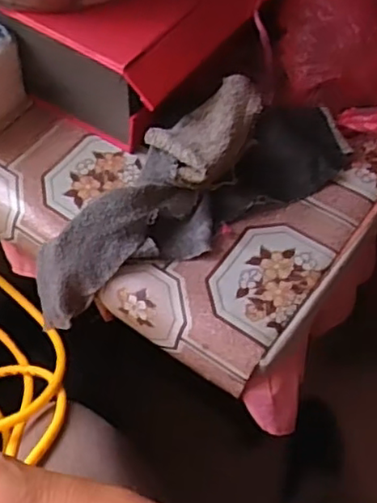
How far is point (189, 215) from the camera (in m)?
0.436
